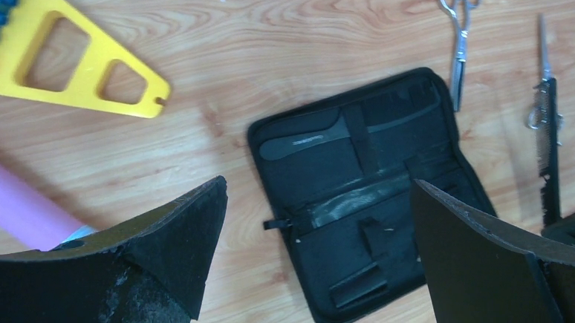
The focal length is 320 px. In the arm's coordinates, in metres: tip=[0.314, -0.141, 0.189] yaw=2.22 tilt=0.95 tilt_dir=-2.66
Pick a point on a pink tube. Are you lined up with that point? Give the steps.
Pink tube: pixel (33, 219)
Spot straight below the gripper: (278, 171)
Offset right in the image ≈ -0.192 m
Offset up in the image ≈ -0.036 m
Image right, in the arm's axes = (cos(yaw), sin(yaw)) = (cos(2.22), sin(2.22)) = (-0.605, 0.797)
Image up, in the arm's axes = (-sin(yaw), cos(yaw)) = (-0.797, -0.605)
Move = offset right × image right + offset up × image up = -0.192 × (-0.605, 0.797) + (-0.036) × (-0.797, -0.605) = (0.145, -0.131) m
Target = tip + move = (0.314, -0.141) + (0.145, -0.131) = (0.459, -0.272) m
Length of the move = √(0.145² + (-0.131)²) = 0.195 m
Lined up (within 0.02 m)? 0.195 ≥ 0.02, so no
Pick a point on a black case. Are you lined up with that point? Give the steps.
Black case: pixel (342, 150)
Spot straight below the gripper: (278, 171)
Offset right in the image ≈ 0.064 m
Offset up in the image ≈ 0.022 m
Image right, in the arm's axes = (cos(yaw), sin(yaw)) = (cos(2.22), sin(2.22)) = (-0.605, 0.797)
Image up, in the arm's axes = (-sin(yaw), cos(yaw)) = (-0.797, -0.605)
Move = offset right × image right + offset up × image up = 0.064 × (-0.605, 0.797) + 0.022 × (-0.797, -0.605) = (-0.056, 0.038) m
Target = tip + move = (0.314, -0.141) + (-0.056, 0.038) = (0.258, -0.103) m
Length of the move = √((-0.056)² + 0.038²) = 0.068 m
Lined up (within 0.02 m)? 0.068 ≥ 0.02, so no
